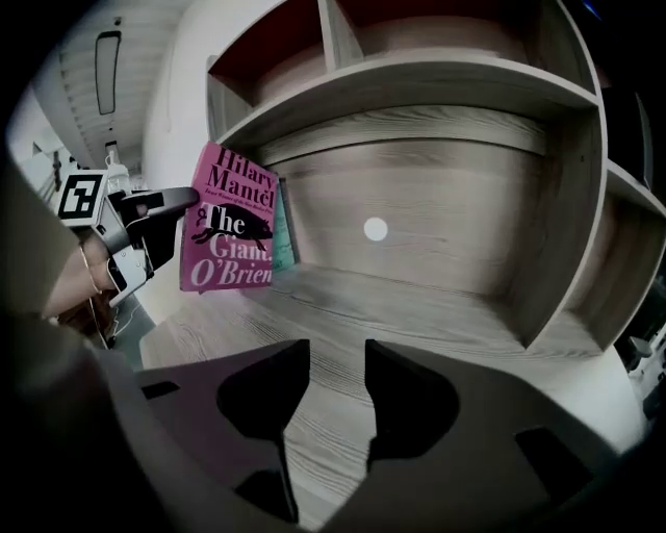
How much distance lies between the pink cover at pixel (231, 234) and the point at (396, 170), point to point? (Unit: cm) 31.1cm.
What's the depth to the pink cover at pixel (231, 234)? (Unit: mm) 247mm.
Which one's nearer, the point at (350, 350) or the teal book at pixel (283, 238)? The point at (350, 350).
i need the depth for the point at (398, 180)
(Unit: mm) 245mm.
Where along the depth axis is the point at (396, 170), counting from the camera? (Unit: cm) 23.7cm.
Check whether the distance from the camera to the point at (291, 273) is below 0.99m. Yes.
